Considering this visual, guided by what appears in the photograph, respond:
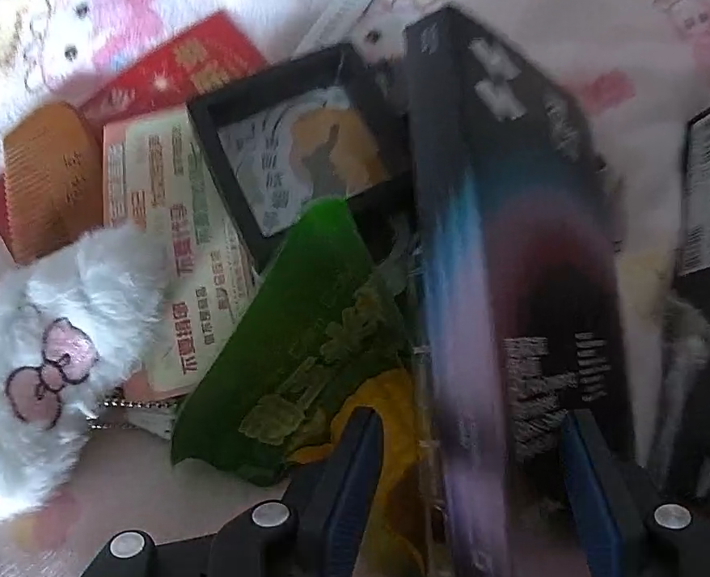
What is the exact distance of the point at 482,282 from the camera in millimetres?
111

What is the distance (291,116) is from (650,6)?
219 millimetres

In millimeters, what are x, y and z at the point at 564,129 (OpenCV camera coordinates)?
(70, -56, 155)

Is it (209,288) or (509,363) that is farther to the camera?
(209,288)

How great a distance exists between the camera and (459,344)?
0.370 feet

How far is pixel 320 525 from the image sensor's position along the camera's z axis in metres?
0.078

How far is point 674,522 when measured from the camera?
0.206ft

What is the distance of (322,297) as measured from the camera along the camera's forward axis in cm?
15.0

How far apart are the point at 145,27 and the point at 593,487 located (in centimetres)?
23.3

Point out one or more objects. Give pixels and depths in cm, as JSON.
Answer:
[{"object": "black screen-protector box", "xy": [519, 285], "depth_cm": 11.9}, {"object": "printed card", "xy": [179, 244], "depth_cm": 16.4}]

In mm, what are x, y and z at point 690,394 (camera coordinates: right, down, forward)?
(136, 45, 168)

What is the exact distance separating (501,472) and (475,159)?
0.246 ft

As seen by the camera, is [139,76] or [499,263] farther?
[139,76]

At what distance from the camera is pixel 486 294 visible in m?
0.111

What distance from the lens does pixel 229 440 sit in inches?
6.12

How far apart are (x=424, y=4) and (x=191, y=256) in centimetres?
15.2

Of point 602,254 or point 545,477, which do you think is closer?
point 545,477

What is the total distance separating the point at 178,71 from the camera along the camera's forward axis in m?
0.190
